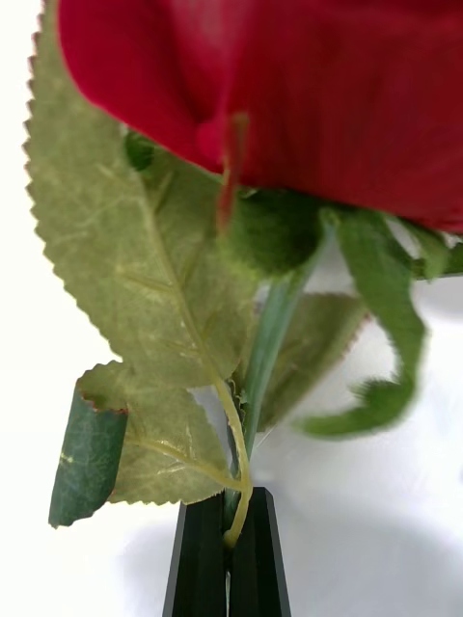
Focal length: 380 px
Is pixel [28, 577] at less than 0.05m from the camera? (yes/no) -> no
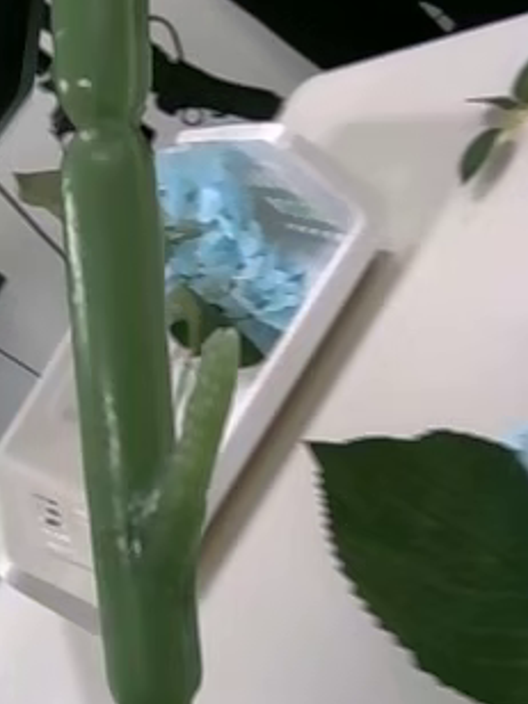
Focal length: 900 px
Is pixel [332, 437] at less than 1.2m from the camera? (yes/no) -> yes
